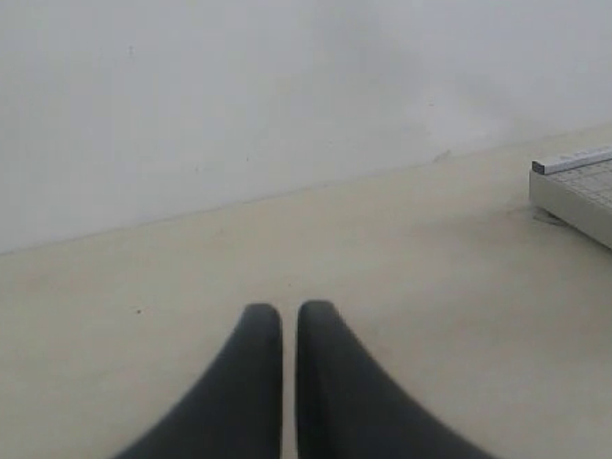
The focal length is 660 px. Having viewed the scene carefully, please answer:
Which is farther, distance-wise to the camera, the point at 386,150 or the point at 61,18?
the point at 386,150

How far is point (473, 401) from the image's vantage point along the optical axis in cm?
41.8

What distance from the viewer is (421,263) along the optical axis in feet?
1.855

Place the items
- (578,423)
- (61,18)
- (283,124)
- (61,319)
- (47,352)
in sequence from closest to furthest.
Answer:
(578,423) < (47,352) < (61,319) < (61,18) < (283,124)

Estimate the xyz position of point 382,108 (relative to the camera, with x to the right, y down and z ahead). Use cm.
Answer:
(8.2, -13.1, 71.2)

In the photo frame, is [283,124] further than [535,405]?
Yes

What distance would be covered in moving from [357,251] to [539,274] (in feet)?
0.492

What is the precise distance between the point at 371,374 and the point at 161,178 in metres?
0.609

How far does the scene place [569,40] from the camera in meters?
0.741

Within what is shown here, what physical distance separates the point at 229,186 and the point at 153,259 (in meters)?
0.129

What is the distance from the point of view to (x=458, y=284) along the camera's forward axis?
0.533 m

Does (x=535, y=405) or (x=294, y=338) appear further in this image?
(x=535, y=405)

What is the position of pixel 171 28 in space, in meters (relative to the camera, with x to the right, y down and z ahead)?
(-0.126, -0.189, 0.612)

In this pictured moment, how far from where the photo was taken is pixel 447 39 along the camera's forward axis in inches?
27.48

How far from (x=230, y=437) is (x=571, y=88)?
0.786m

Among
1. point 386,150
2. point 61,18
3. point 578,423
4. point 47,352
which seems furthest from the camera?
point 386,150

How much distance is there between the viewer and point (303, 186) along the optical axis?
72.4 centimetres

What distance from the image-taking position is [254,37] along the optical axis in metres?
0.638

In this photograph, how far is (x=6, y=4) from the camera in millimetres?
563

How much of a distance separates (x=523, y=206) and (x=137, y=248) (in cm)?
37.0

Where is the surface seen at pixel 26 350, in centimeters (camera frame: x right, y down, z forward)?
(-21.2, 9.2, 50.4)

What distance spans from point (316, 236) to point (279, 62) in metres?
0.180

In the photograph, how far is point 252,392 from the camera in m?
0.084
